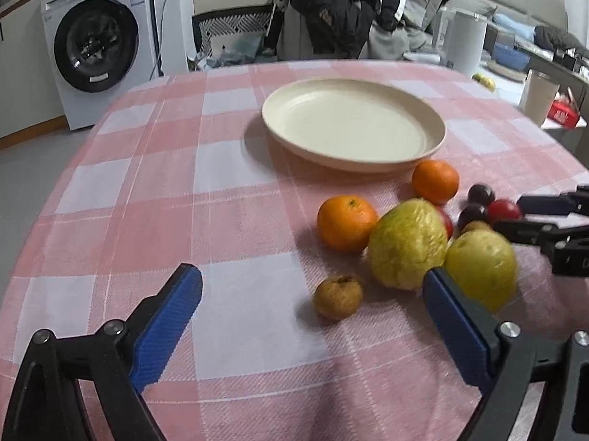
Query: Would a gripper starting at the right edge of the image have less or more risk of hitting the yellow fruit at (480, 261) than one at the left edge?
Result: More
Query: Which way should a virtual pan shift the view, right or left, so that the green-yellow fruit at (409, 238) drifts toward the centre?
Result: Right
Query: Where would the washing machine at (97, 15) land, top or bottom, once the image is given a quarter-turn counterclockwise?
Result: Bottom
